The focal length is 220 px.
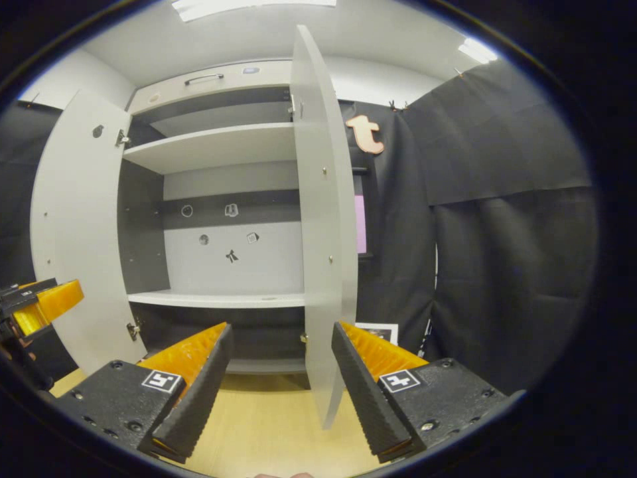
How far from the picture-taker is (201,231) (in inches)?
10.35

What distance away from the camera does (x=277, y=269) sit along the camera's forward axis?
28.3 cm

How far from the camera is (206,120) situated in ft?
0.683

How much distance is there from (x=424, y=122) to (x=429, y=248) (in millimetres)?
297

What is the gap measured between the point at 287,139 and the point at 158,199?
8.06 inches

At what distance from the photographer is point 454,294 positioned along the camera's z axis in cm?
35.2

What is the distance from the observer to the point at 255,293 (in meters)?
0.279

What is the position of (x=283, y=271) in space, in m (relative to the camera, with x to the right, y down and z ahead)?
(-0.048, 0.050, 0.284)

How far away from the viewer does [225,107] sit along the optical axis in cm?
18.7

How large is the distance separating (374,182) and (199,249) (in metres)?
0.322

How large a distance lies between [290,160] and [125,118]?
0.755 ft

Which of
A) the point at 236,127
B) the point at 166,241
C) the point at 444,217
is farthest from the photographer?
the point at 444,217

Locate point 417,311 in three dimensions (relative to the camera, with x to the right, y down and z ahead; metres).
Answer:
(0.220, 0.169, 0.398)

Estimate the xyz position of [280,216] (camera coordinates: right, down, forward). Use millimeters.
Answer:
(-51, -35, 281)

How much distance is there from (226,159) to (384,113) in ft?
1.211

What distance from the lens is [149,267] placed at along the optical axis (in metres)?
0.207

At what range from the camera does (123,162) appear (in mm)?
146

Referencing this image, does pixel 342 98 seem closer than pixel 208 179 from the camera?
No

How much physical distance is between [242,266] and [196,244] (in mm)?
77

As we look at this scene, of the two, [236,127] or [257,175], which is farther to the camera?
[257,175]

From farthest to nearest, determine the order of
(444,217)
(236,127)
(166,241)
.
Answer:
(444,217)
(166,241)
(236,127)

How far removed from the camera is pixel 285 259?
0.284 m

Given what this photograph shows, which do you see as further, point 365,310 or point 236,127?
point 365,310
